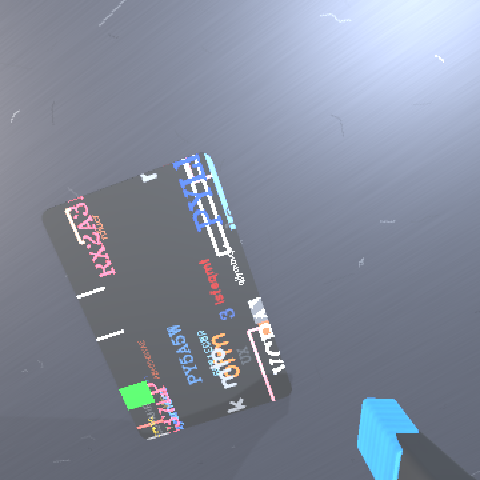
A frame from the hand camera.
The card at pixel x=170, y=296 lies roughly 1.6 inches from the fingertips.
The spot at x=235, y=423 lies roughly 2.1 inches from the fingertips.
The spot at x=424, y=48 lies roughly 4.8 inches from the fingertips.
